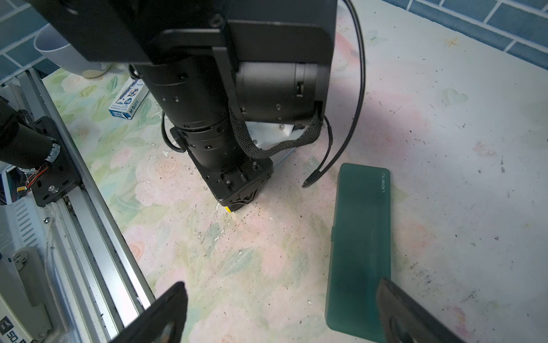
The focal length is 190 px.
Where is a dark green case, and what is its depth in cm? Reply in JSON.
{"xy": [360, 233], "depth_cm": 24.3}
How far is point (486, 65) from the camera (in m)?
0.361
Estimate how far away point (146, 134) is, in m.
0.373
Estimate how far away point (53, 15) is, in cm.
8.1
